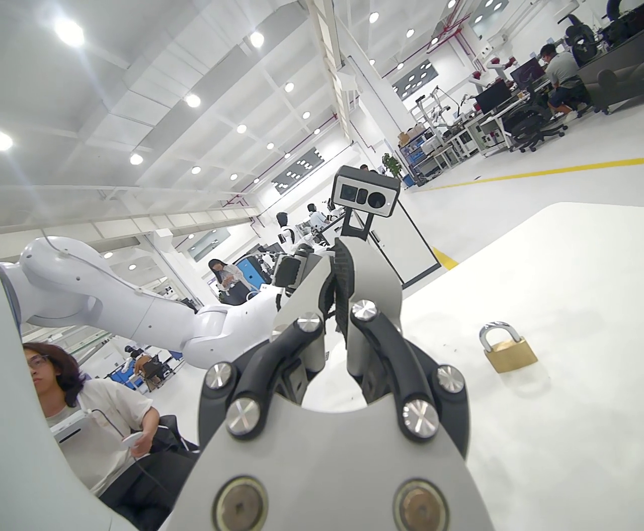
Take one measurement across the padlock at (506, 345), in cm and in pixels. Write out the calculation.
True size ≈ 4.1 cm
Opposite edges: (487, 357), (521, 337)
Size in pixels = √((521 − 487)² + (357 − 337)²) = 39 px
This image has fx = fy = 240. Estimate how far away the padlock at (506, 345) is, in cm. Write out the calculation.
Distance from the camera = focal length × true size ÷ size in pixels = 240 × 4.1 ÷ 39 = 25.2 cm
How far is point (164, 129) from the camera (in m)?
3.671
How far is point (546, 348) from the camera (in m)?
0.252
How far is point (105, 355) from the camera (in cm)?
428.6
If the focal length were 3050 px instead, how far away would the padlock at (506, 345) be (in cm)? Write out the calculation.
Distance from the camera = focal length × true size ÷ size in pixels = 3050 × 4.1 ÷ 39 = 320.6 cm
